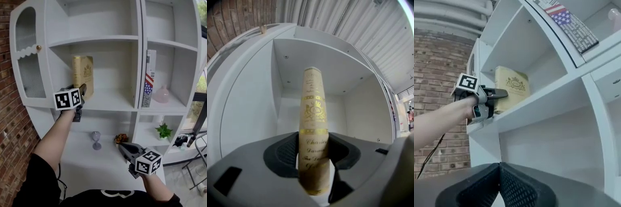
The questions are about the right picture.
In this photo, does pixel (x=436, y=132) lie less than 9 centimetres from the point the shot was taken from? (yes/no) No.
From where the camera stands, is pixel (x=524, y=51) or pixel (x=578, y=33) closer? pixel (x=578, y=33)
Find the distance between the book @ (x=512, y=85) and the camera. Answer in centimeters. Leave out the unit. 43.0
